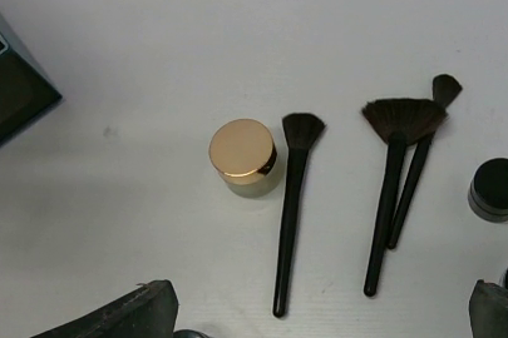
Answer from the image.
<question>To shift a digital zoom from framing the black cap at (x=501, y=188) to framing the gold-lidded jar, which horizontal direction must the view pan in the image, left or right?</question>
<answer>left</answer>
<question>Looking from the camera, where would a wedge on the gold-lidded jar stop it from drifting sideways into the black cap at (x=501, y=188), right or left?</question>
<answer>right</answer>
